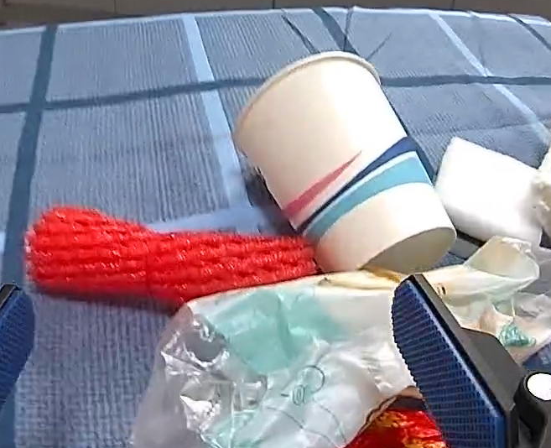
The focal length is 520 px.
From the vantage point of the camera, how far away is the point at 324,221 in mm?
191

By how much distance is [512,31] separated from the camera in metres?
0.41

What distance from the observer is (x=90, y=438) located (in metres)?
0.16

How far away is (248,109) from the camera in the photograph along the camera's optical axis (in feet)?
0.72

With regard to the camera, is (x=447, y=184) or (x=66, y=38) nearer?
(x=447, y=184)

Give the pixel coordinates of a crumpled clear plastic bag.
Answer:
(257, 396)

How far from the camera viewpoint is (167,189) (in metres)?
0.24

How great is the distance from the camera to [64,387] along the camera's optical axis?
17.0 centimetres

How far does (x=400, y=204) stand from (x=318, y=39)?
212 millimetres

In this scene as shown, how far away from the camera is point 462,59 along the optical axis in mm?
364

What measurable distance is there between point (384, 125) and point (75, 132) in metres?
0.17

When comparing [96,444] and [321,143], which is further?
[321,143]

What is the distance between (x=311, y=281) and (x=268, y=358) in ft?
0.09

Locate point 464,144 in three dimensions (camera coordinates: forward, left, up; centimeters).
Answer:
(24.7, -9.6, 3.7)

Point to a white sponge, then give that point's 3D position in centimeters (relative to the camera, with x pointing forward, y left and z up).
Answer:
(483, 195), at (22.2, -9.5, 1.1)

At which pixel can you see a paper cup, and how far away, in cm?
(340, 161), 19.2 cm

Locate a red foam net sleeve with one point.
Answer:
(164, 262)

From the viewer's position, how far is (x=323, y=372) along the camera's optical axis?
5.45 inches

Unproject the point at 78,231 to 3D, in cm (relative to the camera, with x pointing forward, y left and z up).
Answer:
(18.7, 7.4, -0.4)

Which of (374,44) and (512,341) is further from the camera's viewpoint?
(374,44)

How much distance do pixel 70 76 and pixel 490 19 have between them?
365mm
